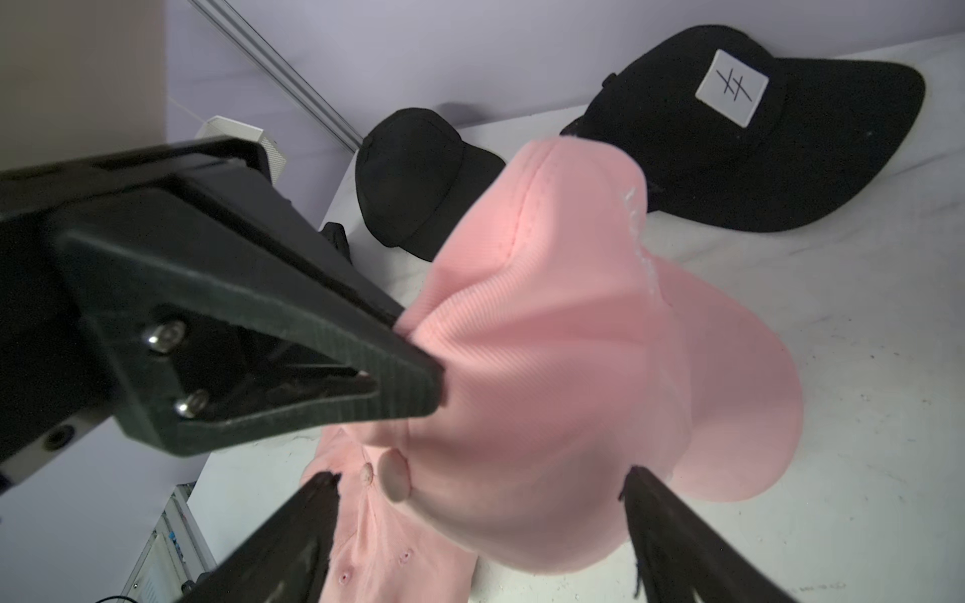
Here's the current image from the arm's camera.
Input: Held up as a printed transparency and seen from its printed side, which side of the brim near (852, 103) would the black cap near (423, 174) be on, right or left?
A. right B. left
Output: B
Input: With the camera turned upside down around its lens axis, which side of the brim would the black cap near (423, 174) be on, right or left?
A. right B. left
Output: A
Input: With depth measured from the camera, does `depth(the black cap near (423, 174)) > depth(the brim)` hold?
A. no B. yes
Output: B
